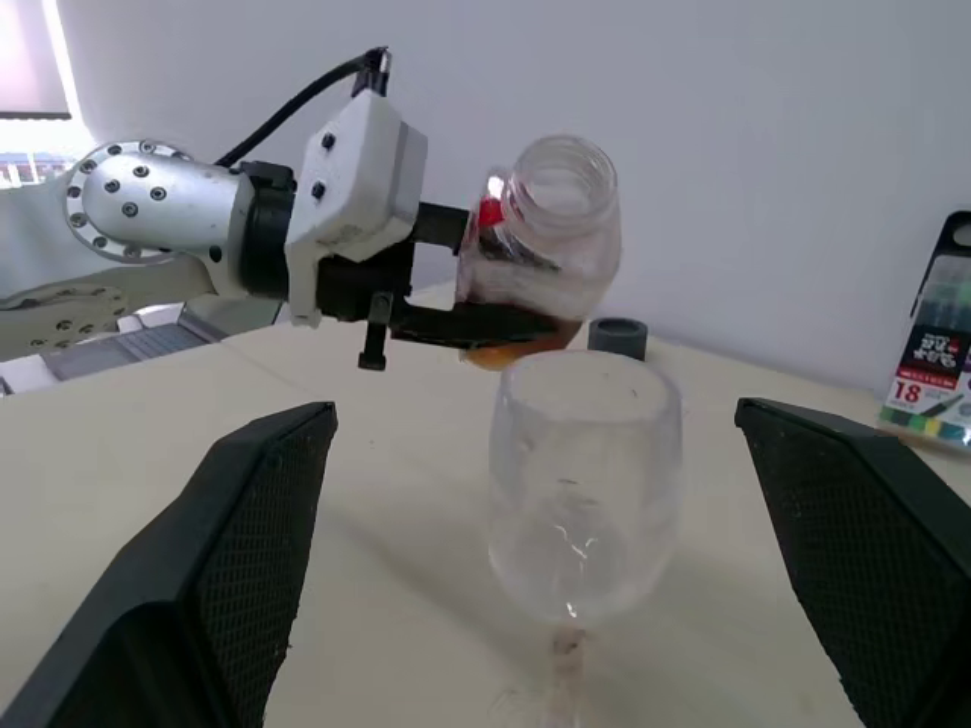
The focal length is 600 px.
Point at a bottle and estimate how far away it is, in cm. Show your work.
Position in the image: (540, 243)
Edges: (461, 246), (620, 260)
Size in the image = sqrt((620 - 461)^2 + (260 - 246)^2) = 160 px
Actual size: about 6.0 cm
Depth = focal length * actual size / size in the image = 600 * 6.0 / 160 = 22.5 cm
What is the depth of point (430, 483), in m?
0.431
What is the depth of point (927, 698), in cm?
6.4
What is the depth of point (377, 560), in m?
0.359
